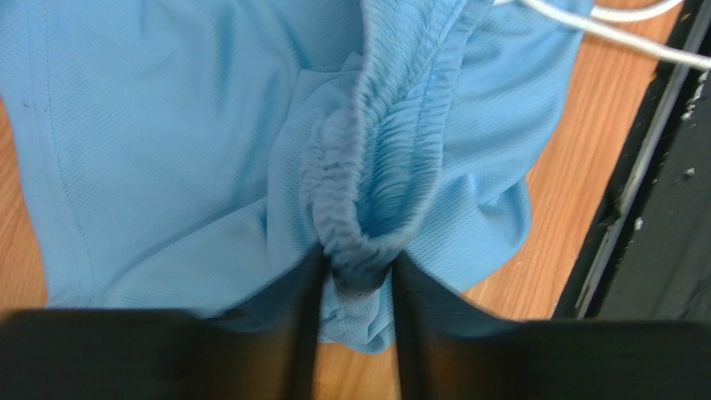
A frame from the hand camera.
<question>How much farther from the viewer is the surface at column 596, row 86 than the surface at column 394, row 190 (millimetres)? Roughly is fine.</question>
<answer>The surface at column 596, row 86 is farther from the camera than the surface at column 394, row 190 by 53mm.</answer>
<question>Find the gathered waistband. Give the pixel, then the depth in millimetres.</question>
<answer>column 392, row 141, 165mm</answer>
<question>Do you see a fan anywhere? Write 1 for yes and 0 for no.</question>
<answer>0</answer>
